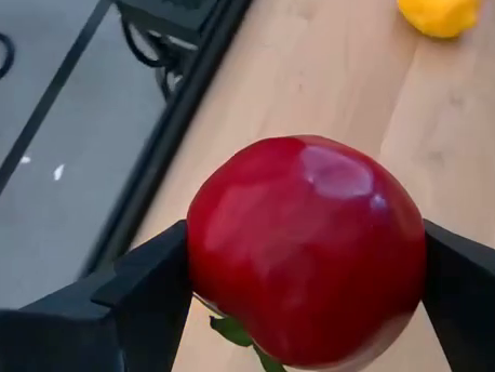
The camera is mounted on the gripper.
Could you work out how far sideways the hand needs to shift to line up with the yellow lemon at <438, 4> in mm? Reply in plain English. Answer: About 112mm to the right, I think.
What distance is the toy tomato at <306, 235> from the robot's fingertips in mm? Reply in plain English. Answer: It's 36mm.
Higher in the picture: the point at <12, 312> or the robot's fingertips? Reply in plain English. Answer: The robot's fingertips are higher in the picture.
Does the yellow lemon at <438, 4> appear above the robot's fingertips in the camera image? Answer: Yes.
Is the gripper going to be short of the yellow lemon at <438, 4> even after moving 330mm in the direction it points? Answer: No
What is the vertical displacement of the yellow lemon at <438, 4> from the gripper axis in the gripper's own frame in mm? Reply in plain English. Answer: A correction of 90mm up.
